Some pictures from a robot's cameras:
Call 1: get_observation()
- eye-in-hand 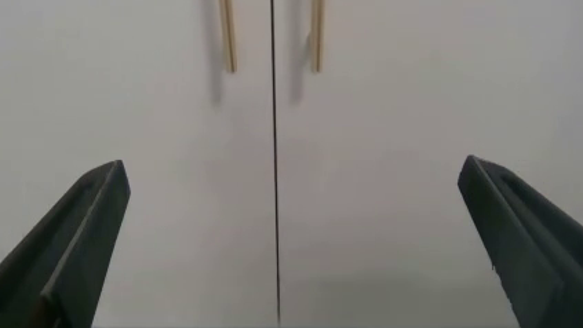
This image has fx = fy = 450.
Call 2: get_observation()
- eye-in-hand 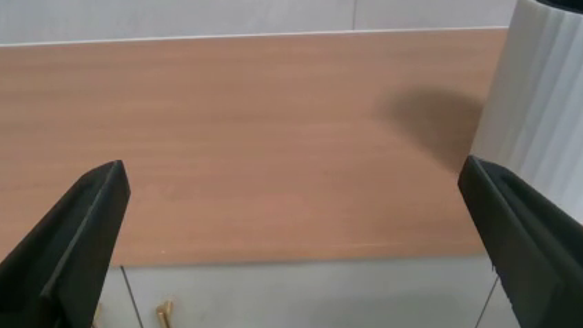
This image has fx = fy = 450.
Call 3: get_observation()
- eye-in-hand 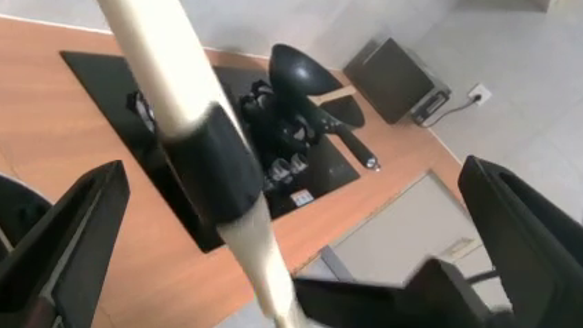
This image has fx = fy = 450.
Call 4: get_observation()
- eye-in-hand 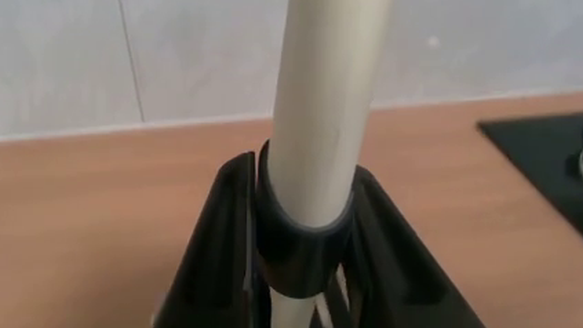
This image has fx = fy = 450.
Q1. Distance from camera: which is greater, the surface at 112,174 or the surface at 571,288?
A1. the surface at 112,174

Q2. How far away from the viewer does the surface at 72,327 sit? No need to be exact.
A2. around 360mm

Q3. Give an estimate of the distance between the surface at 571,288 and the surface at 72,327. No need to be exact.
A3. around 475mm

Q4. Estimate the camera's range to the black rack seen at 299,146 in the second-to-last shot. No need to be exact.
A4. around 931mm

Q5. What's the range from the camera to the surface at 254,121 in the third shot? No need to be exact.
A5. around 962mm

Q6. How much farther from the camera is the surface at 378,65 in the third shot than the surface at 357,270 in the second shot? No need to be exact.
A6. 1348mm

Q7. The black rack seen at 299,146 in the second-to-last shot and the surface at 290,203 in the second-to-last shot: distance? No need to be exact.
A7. around 137mm

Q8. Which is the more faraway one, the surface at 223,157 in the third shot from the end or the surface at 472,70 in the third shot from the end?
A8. the surface at 472,70 in the third shot from the end

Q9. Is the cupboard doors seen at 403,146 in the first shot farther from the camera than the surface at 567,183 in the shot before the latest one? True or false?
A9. false

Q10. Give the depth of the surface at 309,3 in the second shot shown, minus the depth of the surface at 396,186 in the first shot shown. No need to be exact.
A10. 303mm

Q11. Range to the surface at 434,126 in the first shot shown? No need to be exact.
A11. around 478mm

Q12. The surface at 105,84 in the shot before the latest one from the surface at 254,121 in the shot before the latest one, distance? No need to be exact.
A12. around 351mm

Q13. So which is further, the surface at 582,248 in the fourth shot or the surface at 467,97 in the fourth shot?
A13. the surface at 467,97 in the fourth shot

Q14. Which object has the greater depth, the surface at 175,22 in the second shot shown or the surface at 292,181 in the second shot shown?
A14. the surface at 175,22 in the second shot shown

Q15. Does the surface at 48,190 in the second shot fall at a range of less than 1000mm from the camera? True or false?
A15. true

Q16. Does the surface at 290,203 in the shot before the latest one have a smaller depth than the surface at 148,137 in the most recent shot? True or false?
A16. false

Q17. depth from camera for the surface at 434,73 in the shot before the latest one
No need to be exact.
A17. around 1946mm

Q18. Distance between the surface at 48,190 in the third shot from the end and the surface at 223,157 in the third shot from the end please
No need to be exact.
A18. around 187mm

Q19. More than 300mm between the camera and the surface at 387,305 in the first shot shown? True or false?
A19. true

